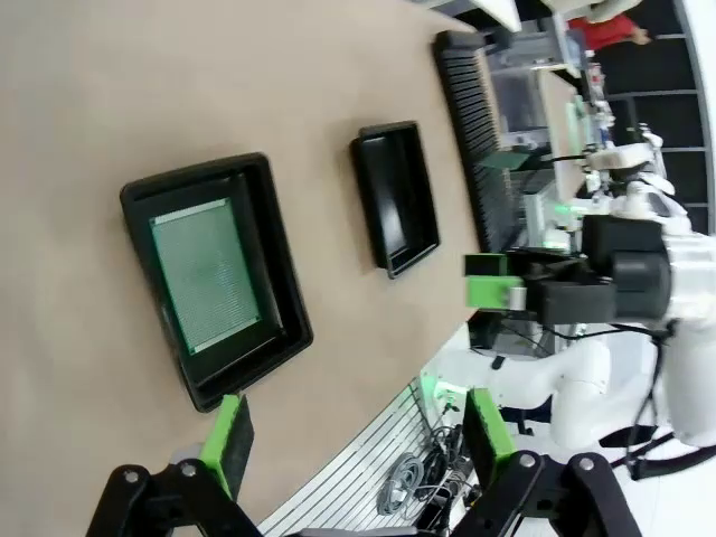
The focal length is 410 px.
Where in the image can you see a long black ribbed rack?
(476, 134)

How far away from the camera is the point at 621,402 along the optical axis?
0.633 meters

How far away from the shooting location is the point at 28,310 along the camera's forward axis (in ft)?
0.699

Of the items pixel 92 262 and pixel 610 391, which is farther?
pixel 610 391

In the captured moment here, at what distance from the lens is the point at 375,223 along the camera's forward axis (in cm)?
49.2

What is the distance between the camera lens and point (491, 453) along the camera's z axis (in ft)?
0.347

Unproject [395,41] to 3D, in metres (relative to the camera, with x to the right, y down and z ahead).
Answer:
(0.057, -0.358, 0.551)

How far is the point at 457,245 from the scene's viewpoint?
0.707 m

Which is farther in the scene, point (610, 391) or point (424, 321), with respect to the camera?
point (610, 391)

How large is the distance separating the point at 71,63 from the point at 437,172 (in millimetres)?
554

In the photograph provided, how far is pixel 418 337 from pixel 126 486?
0.548m

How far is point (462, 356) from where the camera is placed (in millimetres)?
937

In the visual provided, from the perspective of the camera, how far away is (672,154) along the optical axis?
3.531 m

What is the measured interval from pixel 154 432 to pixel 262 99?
0.326m

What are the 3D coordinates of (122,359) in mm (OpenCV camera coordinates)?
(-183, 66, 272)

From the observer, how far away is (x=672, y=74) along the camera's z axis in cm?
310.4

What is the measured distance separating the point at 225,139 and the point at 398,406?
65.7cm

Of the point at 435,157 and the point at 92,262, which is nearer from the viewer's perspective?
the point at 92,262
